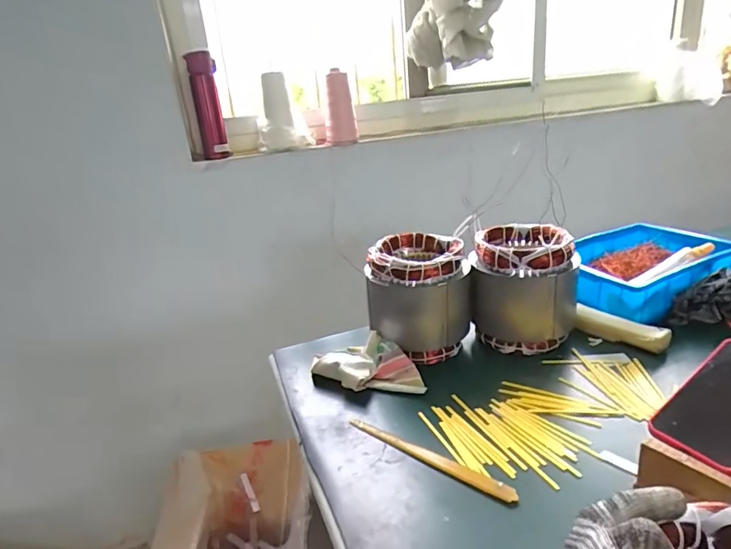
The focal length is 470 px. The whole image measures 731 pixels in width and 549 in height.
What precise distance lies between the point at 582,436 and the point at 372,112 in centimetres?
87.5

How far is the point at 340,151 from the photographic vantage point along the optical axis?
1113mm

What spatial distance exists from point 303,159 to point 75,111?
0.521 meters

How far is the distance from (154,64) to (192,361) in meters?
0.749

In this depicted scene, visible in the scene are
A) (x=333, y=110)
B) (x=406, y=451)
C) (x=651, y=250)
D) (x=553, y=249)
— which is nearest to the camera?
(x=406, y=451)

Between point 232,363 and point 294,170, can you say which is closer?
point 294,170

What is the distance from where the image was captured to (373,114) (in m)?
1.149

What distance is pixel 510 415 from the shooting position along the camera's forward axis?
56.8cm

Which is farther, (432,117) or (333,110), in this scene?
(432,117)

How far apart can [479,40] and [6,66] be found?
1.033 m

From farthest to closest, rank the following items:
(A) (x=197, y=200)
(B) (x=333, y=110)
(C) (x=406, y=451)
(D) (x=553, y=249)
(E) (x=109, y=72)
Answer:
(A) (x=197, y=200) → (B) (x=333, y=110) → (E) (x=109, y=72) → (D) (x=553, y=249) → (C) (x=406, y=451)

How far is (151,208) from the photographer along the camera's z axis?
3.978ft

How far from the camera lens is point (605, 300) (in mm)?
718

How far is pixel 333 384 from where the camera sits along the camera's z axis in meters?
0.660

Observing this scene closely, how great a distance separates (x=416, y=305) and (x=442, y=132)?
759 mm

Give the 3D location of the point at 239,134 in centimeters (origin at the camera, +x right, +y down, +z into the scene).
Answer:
(-28.5, -31.8, 106.1)

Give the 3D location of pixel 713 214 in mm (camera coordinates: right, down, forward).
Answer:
(1132, -196, 1518)

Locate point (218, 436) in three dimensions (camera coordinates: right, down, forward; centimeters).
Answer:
(-36.9, 40.9, 117.8)

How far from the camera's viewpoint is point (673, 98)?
1357 mm

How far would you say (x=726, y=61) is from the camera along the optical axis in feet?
4.858

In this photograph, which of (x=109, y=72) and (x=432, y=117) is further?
(x=432, y=117)

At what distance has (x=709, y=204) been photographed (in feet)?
4.967

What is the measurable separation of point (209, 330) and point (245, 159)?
1.635ft
